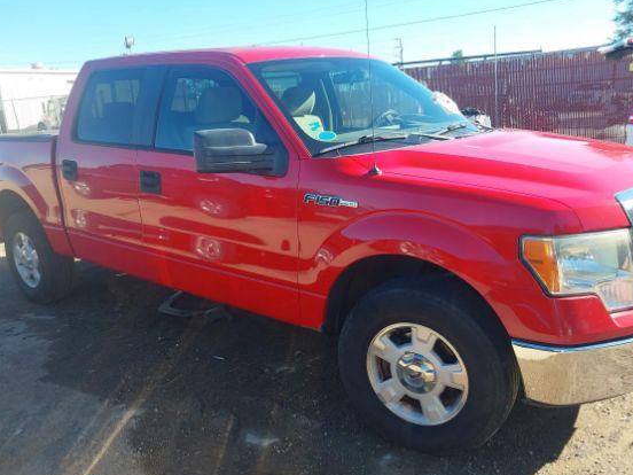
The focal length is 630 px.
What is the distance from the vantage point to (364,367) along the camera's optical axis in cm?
308

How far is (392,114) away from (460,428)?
1.93 meters

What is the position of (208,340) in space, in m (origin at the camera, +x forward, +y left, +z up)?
(4.52, 0.77, -0.73)

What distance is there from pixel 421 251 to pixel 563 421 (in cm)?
130

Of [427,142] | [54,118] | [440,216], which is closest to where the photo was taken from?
[440,216]

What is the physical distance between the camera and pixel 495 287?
2568mm

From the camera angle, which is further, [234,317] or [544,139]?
[234,317]

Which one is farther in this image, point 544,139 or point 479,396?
point 544,139

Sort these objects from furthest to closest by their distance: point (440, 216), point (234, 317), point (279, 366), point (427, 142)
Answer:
1. point (234, 317)
2. point (279, 366)
3. point (427, 142)
4. point (440, 216)

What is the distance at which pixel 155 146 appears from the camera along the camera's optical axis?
13.2ft

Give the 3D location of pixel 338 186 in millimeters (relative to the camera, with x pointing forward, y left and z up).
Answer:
(3036, -108, 245)

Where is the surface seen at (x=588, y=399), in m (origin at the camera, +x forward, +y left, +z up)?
(2.59, -1.13, -0.67)

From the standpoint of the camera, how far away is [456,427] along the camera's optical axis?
2.85 meters

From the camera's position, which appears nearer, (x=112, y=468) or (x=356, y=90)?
(x=112, y=468)

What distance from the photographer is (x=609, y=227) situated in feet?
8.12

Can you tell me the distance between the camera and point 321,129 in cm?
351

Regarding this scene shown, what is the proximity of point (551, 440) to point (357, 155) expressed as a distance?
170 cm

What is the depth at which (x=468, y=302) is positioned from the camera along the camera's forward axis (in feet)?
8.98

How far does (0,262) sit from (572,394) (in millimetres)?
6722

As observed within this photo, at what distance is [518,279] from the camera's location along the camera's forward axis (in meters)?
2.51

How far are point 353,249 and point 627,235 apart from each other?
3.87 ft

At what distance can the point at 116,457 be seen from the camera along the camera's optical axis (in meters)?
3.15

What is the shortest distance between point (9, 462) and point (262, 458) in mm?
1266
